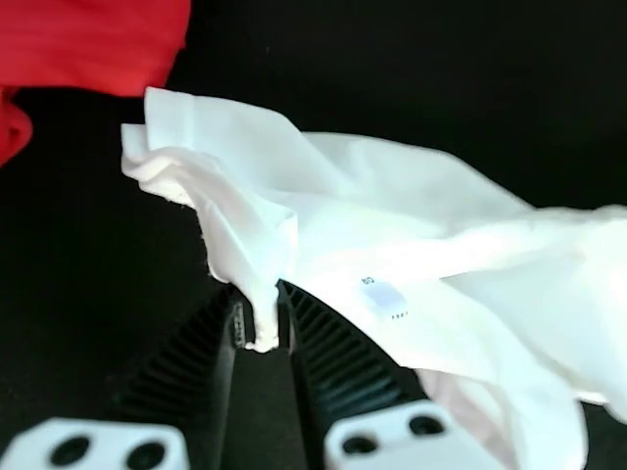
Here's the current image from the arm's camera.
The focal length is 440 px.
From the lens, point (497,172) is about 8 in away.
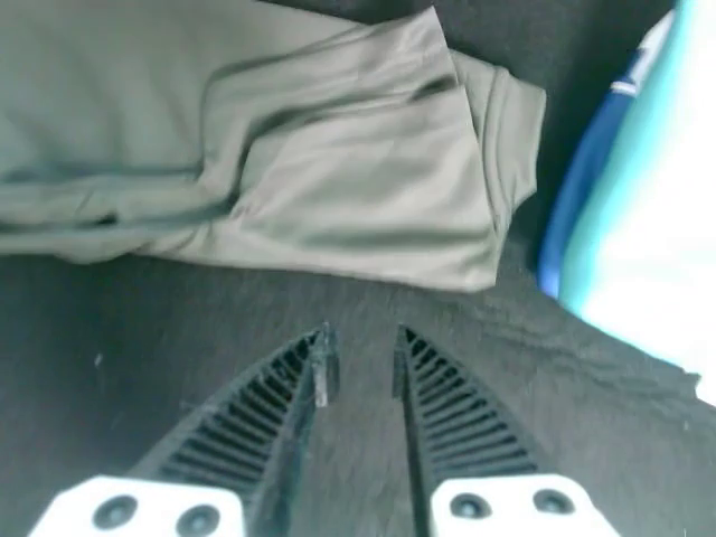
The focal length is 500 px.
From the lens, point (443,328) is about 11 in away.
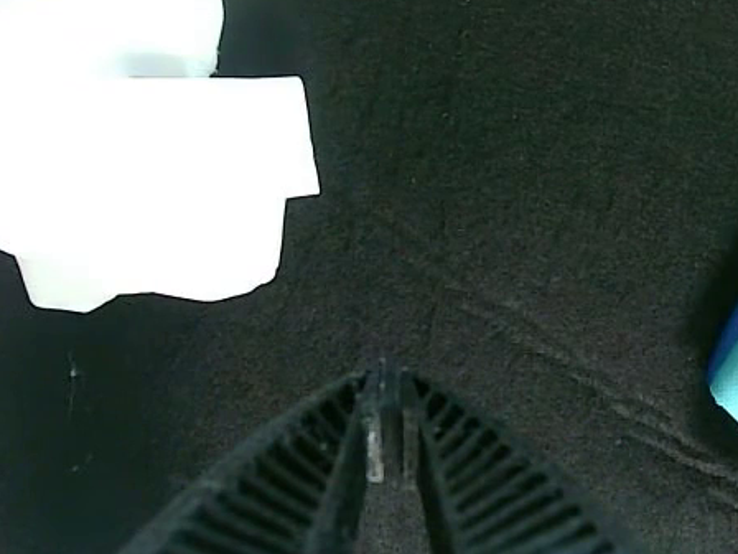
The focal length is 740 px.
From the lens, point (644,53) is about 10 in away.
